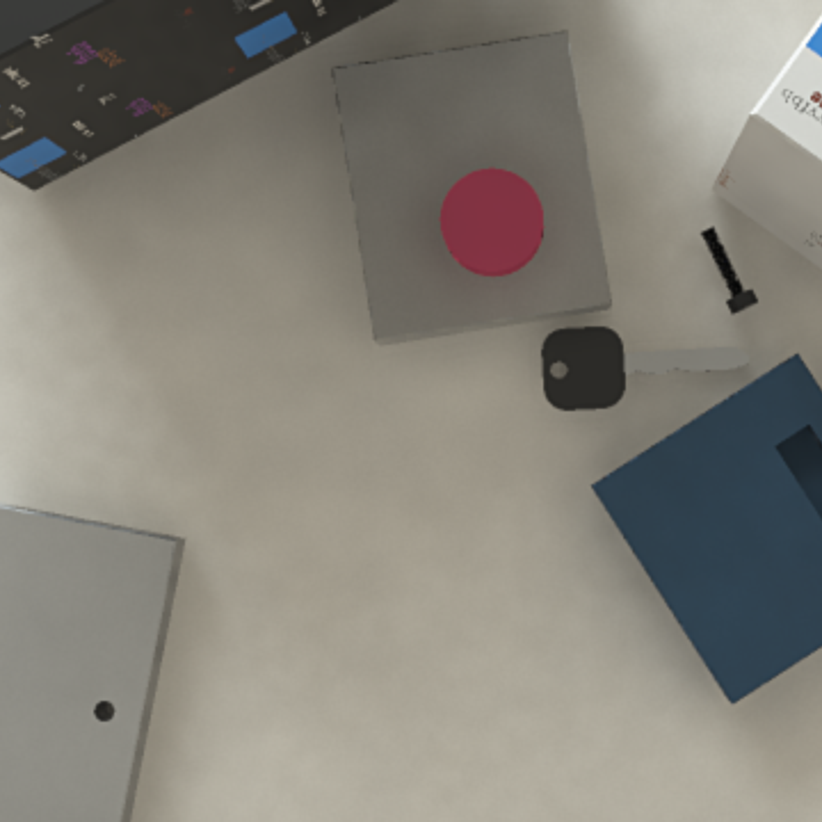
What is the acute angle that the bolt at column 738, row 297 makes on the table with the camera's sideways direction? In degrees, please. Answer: approx. 64°
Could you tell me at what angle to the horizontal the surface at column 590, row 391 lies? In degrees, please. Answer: approx. 0°
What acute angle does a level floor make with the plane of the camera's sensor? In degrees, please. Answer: approx. 4°
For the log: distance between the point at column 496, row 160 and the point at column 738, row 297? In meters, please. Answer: approx. 0.07 m
